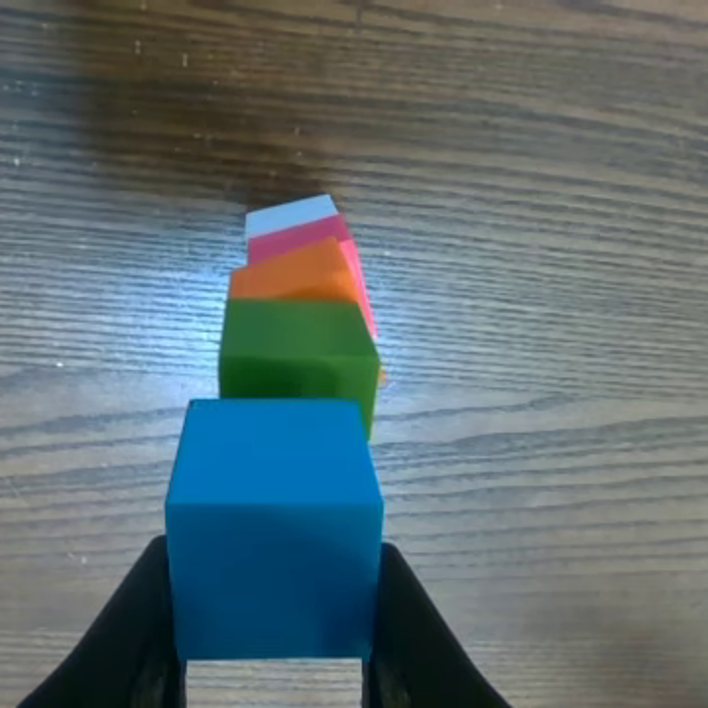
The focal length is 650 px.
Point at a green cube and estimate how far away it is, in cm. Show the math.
Pixel: (297, 353)
Edges: (222, 350), (377, 373)
Size in pixels = √((377 − 222)² + (373 − 350)²) = 157 px
Real size ≈ 2.6 cm
Depth = focal length × real size ÷ size in pixels = 650 × 2.6 ÷ 157 = 10.8 cm
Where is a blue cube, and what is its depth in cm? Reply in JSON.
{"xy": [276, 500], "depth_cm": 7.7}
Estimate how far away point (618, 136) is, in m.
0.188
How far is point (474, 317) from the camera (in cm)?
21.0
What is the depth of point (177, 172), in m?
0.187
